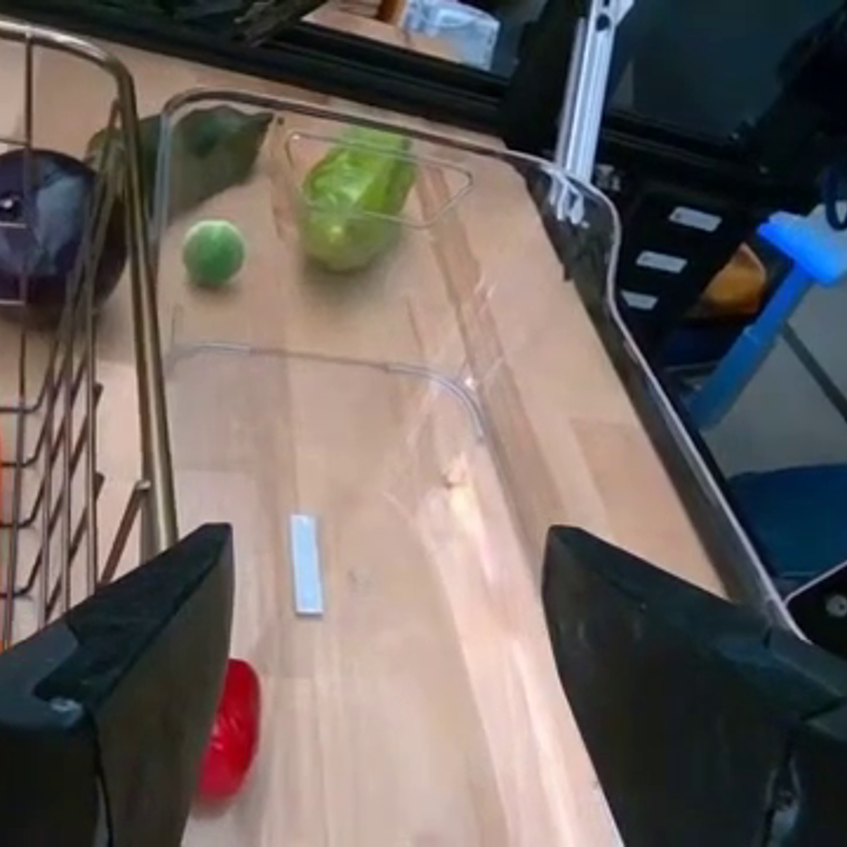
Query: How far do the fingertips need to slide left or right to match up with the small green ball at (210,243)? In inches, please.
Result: left 2.3 inches
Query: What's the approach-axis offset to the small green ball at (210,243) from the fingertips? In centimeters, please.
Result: 25.9 centimeters
